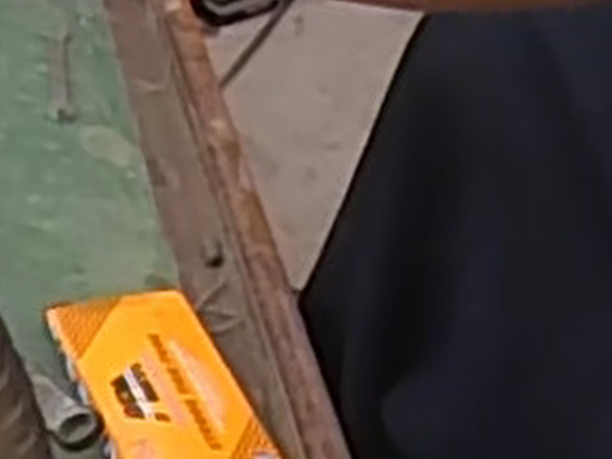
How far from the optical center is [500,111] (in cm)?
56.5

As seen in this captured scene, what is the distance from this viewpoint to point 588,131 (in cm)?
54.0

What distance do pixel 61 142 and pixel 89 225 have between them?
0.074 m

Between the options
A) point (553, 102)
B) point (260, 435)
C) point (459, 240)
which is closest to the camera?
point (553, 102)

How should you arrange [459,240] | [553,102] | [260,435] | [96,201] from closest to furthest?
1. [553,102]
2. [459,240]
3. [260,435]
4. [96,201]

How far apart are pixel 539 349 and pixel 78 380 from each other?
0.711 feet

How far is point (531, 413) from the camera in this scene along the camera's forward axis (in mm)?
598

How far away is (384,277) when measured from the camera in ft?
2.162

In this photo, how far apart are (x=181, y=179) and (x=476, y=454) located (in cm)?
27.5

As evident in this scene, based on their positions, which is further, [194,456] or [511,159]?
[194,456]

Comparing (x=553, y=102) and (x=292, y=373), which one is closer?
(x=553, y=102)

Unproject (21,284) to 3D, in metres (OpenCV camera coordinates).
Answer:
(-0.144, 0.028, 0.720)

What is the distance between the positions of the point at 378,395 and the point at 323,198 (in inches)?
24.05

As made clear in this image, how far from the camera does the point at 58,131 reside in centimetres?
83.9

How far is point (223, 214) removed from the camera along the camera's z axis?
0.794 meters

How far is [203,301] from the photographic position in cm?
76.3

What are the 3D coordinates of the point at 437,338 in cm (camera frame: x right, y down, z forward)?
(5.7, 4.7, 62.9)

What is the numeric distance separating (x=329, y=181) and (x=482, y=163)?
0.687m

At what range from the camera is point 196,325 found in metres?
0.707

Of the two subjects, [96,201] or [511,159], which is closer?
[511,159]

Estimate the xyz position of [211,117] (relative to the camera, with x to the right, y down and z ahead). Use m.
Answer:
(-0.056, -0.066, 0.847)

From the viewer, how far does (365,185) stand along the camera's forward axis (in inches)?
27.33

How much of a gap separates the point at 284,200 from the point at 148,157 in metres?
0.425
